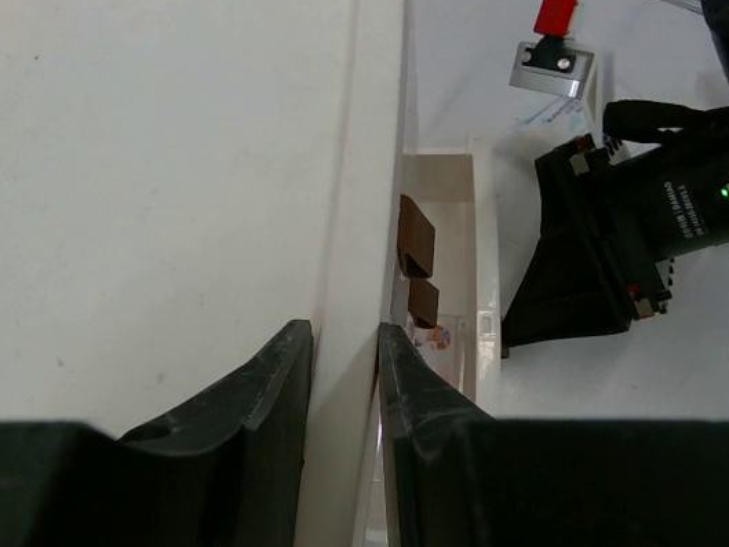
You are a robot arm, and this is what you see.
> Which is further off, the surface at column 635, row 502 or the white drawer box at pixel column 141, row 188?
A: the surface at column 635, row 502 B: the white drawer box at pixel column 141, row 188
B
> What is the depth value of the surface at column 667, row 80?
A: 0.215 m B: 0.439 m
B
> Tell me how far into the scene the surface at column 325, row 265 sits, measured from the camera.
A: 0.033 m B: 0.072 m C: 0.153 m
C
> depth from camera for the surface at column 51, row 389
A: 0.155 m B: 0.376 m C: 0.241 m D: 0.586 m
A
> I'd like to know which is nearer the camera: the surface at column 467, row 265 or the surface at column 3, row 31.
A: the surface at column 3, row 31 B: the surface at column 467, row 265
A
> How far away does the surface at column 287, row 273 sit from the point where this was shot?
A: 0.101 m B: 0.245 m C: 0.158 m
C
